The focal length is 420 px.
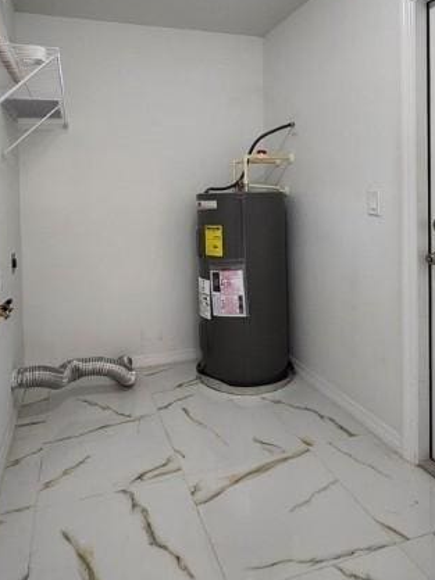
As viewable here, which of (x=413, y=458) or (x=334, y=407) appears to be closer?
(x=413, y=458)

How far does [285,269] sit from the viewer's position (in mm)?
2687

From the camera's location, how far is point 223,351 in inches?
105

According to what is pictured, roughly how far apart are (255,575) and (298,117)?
2247 millimetres

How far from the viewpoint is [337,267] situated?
2.40m

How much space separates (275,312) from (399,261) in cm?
90

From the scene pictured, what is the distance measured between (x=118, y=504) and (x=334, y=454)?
96 cm

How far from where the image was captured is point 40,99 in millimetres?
1906

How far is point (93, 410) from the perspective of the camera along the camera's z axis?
2.52 meters

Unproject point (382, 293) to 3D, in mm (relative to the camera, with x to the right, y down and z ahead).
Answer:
(791, -11, 2089)

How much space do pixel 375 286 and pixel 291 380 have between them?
964mm

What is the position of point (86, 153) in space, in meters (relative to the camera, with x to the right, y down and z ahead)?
(-0.87, -0.92, 2.63)

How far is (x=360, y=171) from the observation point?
2.09m

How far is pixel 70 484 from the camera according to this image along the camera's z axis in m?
1.93

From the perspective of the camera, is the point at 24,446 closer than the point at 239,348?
Yes

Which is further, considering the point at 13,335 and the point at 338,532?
the point at 13,335

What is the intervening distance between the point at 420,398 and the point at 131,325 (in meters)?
1.78

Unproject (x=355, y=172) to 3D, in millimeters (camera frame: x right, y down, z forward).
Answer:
(719, -630, 2137)

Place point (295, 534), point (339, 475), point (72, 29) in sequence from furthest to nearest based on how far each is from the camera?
1. point (72, 29)
2. point (339, 475)
3. point (295, 534)

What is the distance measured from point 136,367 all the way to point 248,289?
39.6 inches

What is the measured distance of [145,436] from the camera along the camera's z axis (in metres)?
2.26

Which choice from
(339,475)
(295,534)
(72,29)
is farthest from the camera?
(72,29)

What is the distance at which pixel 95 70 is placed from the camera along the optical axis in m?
2.51
